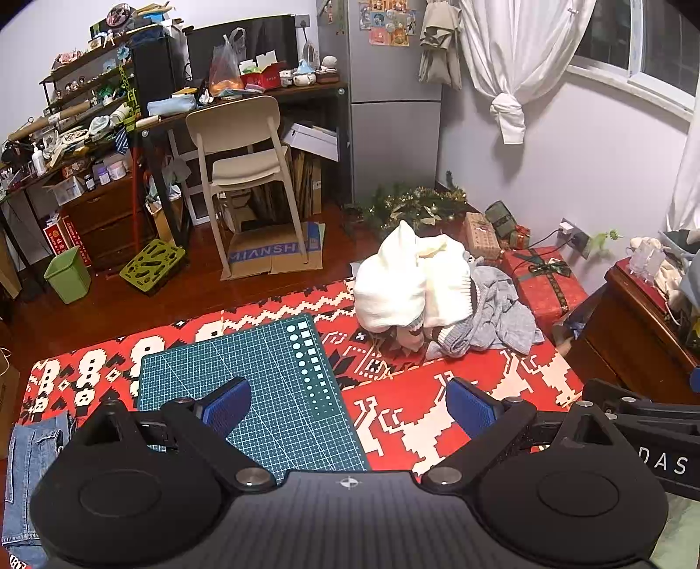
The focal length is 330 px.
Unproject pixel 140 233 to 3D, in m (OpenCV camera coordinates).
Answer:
(-1.123, -0.381, 1.448)

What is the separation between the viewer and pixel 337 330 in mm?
496

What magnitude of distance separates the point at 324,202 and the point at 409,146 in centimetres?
58.6

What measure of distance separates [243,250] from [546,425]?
5.201 feet

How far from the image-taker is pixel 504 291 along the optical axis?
0.475 metres

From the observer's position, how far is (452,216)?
164.2cm

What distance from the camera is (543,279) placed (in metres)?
0.974

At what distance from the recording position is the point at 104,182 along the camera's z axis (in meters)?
1.253

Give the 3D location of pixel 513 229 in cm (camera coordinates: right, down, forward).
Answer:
(68.5, -32.0, 123.2)

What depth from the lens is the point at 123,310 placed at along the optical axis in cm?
128.4

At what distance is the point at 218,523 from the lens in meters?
0.045

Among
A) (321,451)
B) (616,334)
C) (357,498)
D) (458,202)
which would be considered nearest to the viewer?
(357,498)

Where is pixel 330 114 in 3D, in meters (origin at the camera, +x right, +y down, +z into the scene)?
(-0.102, -0.960, 1.444)

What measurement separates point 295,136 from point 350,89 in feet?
1.133

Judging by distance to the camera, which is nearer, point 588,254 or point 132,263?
point 588,254

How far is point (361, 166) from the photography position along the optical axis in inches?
60.74

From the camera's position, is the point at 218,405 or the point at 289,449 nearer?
the point at 218,405

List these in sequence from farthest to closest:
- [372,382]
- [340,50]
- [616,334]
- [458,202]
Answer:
1. [458,202]
2. [340,50]
3. [616,334]
4. [372,382]

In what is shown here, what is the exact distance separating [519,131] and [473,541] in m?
1.401

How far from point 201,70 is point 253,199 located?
82.6cm

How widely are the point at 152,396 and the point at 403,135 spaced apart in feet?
5.197

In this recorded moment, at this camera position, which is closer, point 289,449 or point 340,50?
point 289,449

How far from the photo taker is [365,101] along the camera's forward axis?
131.7cm
